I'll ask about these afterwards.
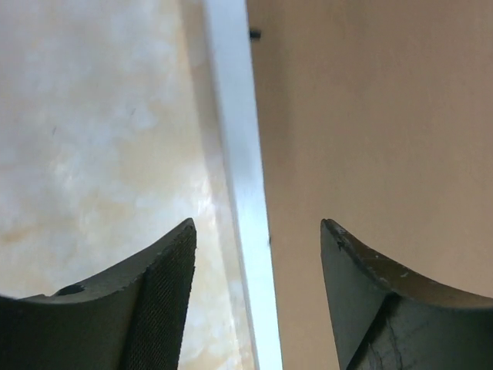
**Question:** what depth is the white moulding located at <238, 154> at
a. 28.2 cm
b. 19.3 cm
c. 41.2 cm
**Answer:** b. 19.3 cm

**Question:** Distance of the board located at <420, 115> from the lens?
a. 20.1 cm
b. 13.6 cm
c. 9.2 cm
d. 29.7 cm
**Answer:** a. 20.1 cm

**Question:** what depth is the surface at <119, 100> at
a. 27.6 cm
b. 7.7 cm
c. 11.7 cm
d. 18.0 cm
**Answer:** d. 18.0 cm

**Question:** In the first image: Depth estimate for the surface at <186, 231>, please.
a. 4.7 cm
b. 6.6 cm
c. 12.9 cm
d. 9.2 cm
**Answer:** c. 12.9 cm

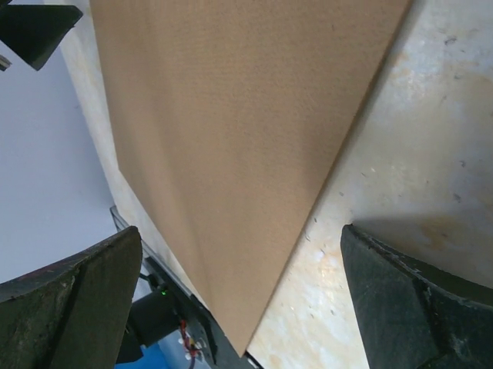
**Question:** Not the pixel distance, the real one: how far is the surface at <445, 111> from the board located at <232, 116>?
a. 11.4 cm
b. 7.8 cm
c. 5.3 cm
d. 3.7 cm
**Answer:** a. 11.4 cm

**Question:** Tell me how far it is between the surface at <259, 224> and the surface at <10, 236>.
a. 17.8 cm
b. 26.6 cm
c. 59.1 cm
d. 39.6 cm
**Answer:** c. 59.1 cm

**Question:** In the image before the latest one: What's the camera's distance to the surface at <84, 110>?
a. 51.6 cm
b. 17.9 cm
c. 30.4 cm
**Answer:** b. 17.9 cm

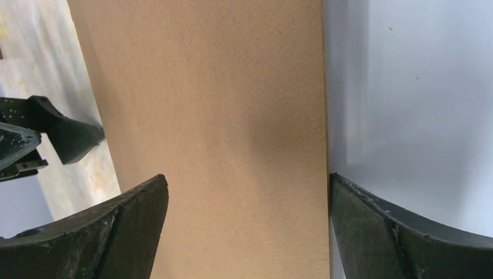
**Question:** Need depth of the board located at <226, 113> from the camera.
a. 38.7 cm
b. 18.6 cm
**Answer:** b. 18.6 cm

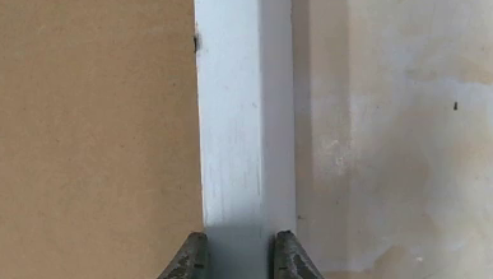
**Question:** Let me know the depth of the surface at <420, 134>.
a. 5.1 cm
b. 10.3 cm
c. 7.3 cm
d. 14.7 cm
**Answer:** d. 14.7 cm

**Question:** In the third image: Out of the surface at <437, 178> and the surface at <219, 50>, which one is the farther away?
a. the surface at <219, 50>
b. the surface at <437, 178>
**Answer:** a. the surface at <219, 50>

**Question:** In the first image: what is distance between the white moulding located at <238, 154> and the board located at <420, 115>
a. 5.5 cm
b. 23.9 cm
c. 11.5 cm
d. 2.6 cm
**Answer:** c. 11.5 cm

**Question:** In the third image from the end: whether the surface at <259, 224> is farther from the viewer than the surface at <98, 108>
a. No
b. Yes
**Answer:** a. No

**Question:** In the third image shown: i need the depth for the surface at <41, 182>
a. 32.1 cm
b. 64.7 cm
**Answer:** b. 64.7 cm

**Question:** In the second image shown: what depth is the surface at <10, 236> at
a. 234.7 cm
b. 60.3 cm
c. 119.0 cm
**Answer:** b. 60.3 cm

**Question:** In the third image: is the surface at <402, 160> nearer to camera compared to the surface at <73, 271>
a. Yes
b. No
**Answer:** b. No

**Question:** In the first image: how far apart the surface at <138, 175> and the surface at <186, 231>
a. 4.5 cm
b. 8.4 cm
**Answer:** b. 8.4 cm

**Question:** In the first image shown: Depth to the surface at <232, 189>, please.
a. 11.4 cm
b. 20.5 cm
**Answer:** b. 20.5 cm

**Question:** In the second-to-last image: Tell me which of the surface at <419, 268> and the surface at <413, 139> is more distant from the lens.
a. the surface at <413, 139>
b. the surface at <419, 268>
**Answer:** a. the surface at <413, 139>

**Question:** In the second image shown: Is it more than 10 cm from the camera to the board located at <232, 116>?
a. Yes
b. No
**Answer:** a. Yes

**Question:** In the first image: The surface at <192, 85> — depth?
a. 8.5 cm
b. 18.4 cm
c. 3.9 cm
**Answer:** b. 18.4 cm

